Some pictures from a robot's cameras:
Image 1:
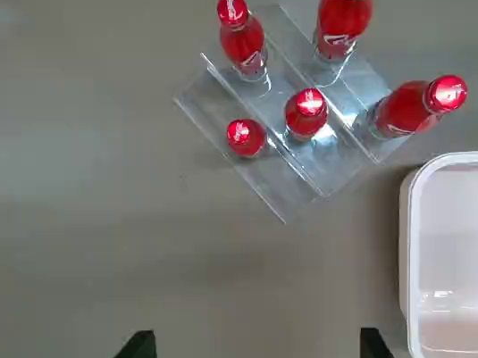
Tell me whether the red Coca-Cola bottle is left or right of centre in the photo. right
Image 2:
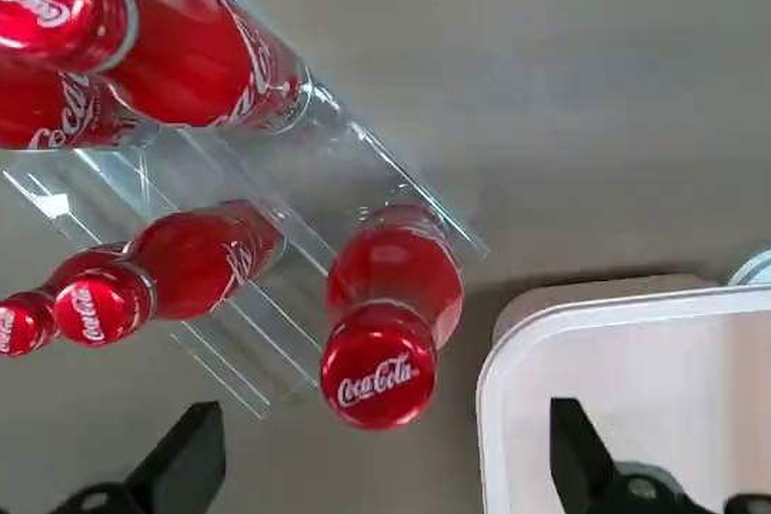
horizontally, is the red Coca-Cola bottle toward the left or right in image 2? left
